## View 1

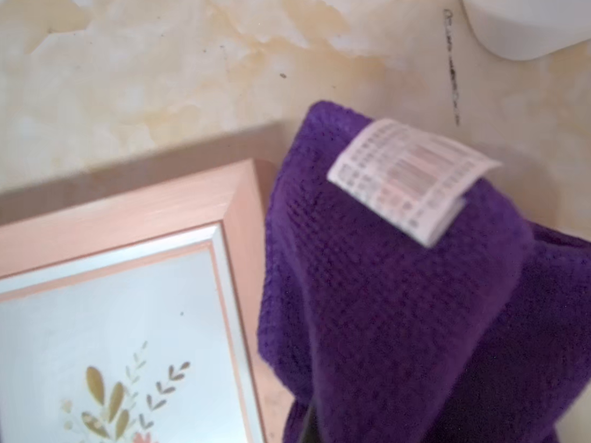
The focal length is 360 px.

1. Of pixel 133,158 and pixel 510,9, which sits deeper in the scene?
pixel 133,158
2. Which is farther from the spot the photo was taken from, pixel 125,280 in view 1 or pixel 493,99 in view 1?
pixel 125,280 in view 1
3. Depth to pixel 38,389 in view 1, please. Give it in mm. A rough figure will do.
~165 millimeters
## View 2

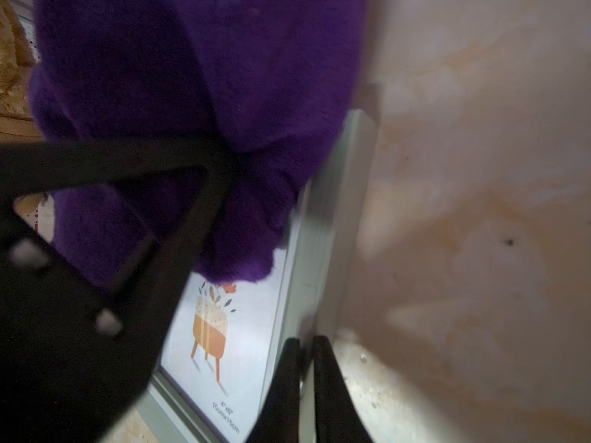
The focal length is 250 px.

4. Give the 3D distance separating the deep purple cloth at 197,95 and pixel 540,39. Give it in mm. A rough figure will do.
~108 millimeters
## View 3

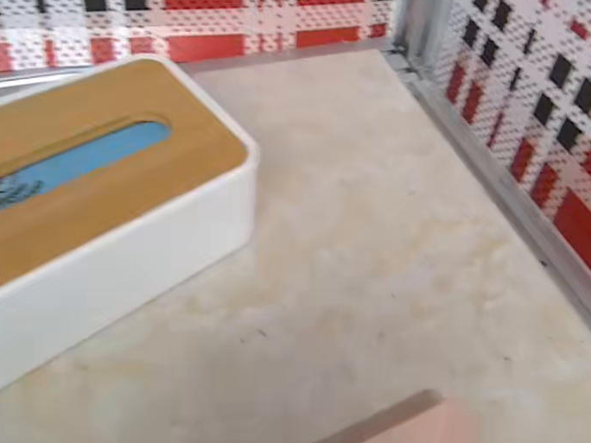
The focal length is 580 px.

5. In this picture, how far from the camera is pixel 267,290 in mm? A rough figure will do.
~359 millimeters
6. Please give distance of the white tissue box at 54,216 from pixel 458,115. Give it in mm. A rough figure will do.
~403 millimeters
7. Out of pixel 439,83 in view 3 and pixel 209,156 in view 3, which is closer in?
pixel 209,156 in view 3
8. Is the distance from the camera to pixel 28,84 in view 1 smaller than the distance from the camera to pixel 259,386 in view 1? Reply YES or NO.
NO
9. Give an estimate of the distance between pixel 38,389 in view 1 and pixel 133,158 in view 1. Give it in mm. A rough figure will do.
~91 millimeters
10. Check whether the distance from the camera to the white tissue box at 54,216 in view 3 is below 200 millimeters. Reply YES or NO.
NO
